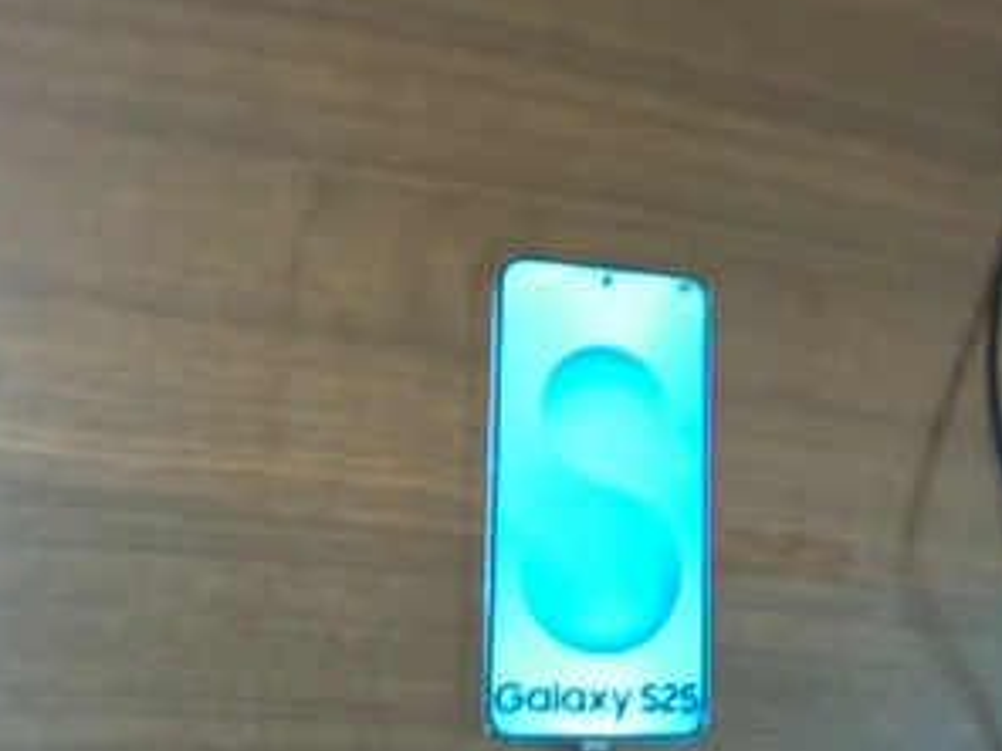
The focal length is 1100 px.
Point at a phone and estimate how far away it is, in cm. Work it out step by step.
Location: (604, 329)
Edges: (599, 268), (599, 739)
Apparent span = 739 - 268 = 471 px
Real span ≈ 14.4 cm
Distance = focal length * real span / apparent span = 1100 * 14.4 / 471 = 33.6 cm
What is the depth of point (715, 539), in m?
0.354
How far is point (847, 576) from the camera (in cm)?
36.7
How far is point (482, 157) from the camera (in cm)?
34.5
